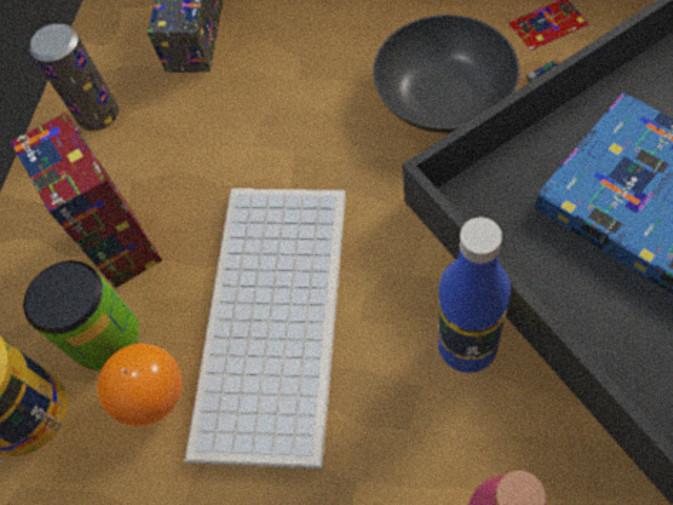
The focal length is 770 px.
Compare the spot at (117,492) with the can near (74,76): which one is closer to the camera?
The spot at (117,492).
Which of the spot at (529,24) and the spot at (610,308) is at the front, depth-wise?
The spot at (610,308).
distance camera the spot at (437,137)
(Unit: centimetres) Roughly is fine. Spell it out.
Eighty-eight centimetres.
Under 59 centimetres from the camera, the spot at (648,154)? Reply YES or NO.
NO.
